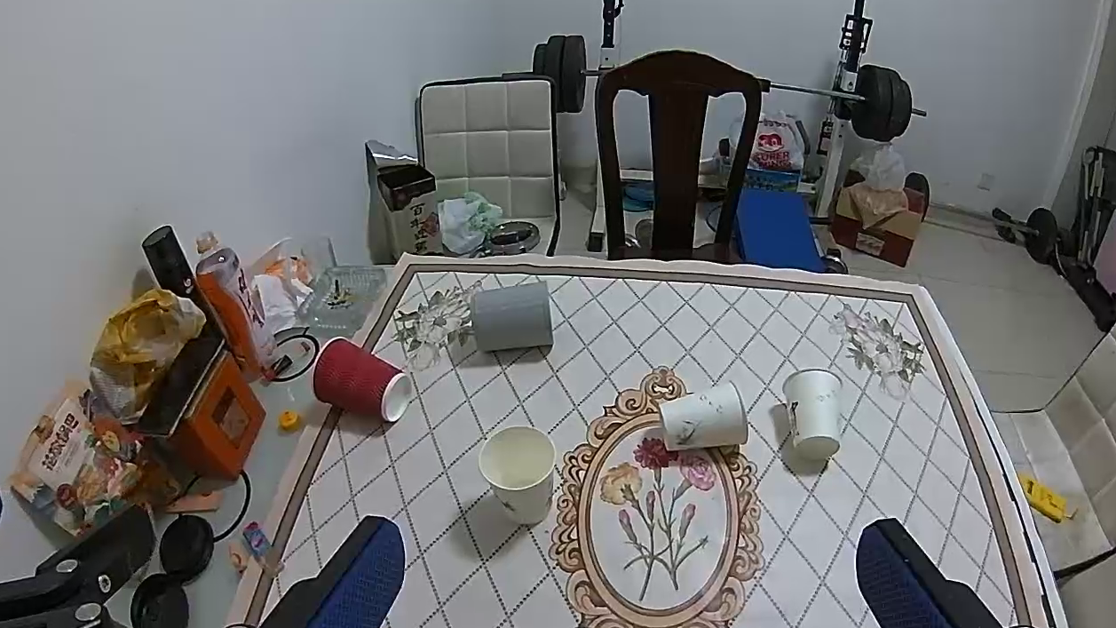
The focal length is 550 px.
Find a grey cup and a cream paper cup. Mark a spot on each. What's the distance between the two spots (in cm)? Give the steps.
Grey cup: at (513, 315), depth ≈ 68.8 cm
Cream paper cup: at (517, 473), depth ≈ 52.6 cm
Gap in the image plane ≈ 17.4 cm
Depth gap = 68.8 - 52.6 = 16.2 cm
Straight-line distance = √(gap in the image plane² + depth gap²) = √(17.4² + 16.2²) = 23.8 cm
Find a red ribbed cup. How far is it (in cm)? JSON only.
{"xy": [359, 377], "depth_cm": 60.2}
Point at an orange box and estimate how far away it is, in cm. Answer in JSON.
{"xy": [218, 418], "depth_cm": 53.4}
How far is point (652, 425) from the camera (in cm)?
65.2
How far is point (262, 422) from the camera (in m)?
0.632
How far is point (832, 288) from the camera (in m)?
0.861
